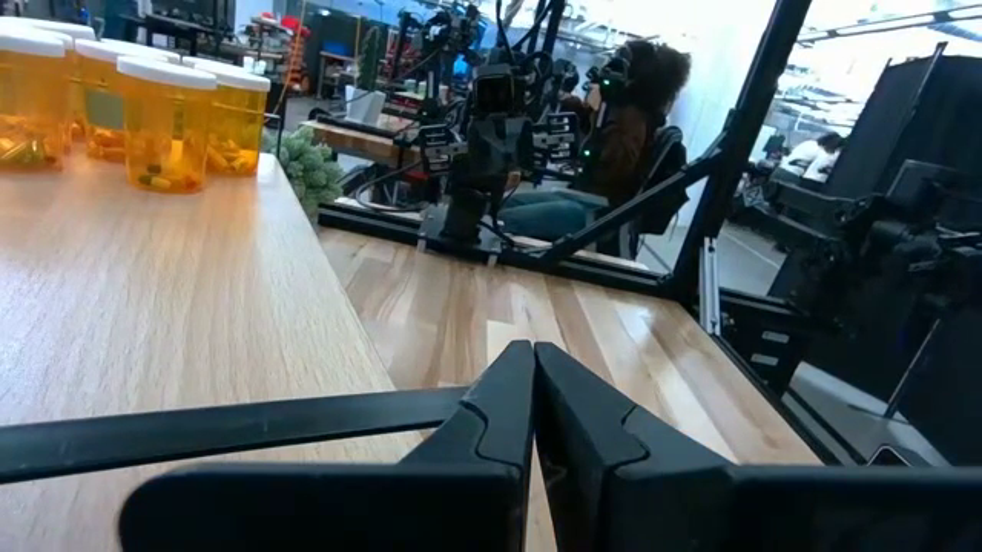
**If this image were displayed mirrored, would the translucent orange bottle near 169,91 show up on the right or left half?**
Right

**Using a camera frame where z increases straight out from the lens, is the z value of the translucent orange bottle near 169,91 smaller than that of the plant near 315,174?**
Yes

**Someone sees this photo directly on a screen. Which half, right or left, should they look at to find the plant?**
Left

